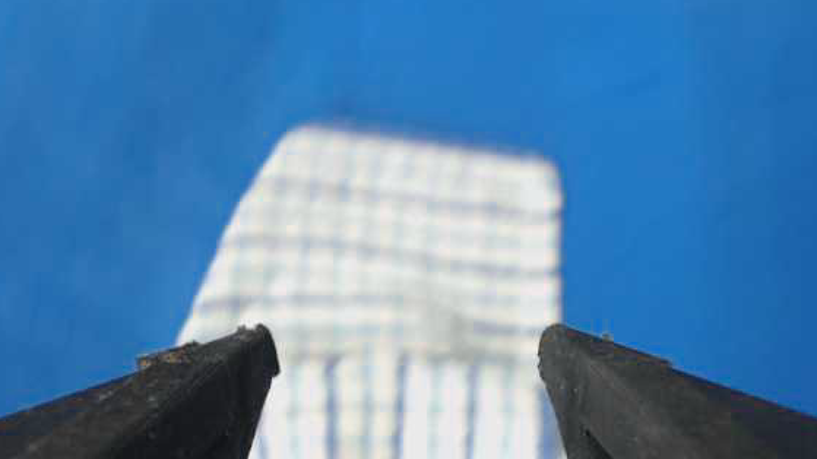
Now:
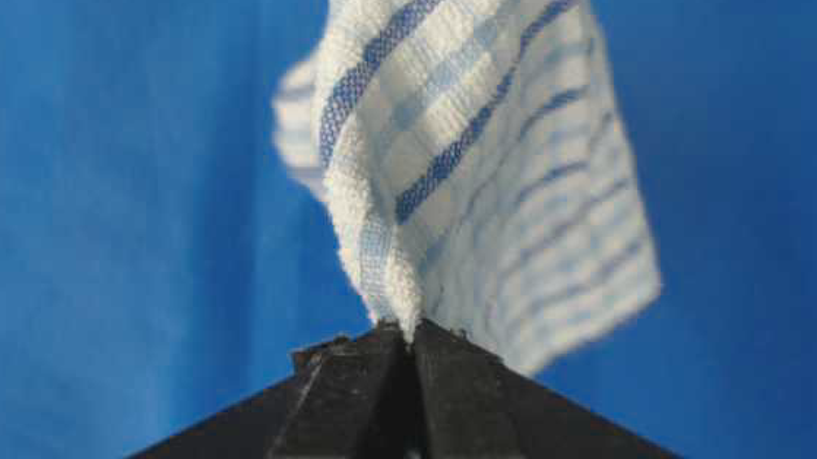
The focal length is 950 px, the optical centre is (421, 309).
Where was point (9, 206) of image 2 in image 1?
[115, 188]
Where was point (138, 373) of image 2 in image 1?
hidden
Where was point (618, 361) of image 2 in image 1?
hidden
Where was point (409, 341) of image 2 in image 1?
on the gripper
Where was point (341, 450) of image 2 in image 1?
on the gripper
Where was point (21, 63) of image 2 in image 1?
[138, 56]
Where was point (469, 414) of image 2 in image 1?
on the gripper
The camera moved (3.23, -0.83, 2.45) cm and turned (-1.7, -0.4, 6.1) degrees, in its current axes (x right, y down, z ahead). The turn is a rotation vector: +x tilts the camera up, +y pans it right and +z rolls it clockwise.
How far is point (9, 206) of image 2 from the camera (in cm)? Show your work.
In image 1: (115, 188)
Lens distortion: small
Corrected for the turn = (115, 188) rotated by (1.7, 0.4, -6.1) degrees = (109, 193)
Disparity in x = 109 - 9 = 100 px
Pixels from centre = 109 - 421 = -312 px
Depth = (focal length * move right - pixels from centre * move ahead) / disparity = (950 * 3.23 - (-312) * 2.45) / 100 = (3068.5 - (-764.4)) / 100 = 3832.9 / 100 = 38.3 cm
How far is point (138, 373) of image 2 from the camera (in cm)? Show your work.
In image 1: hidden, so can't triangulate
Depth by eye ≈ 36.9 cm
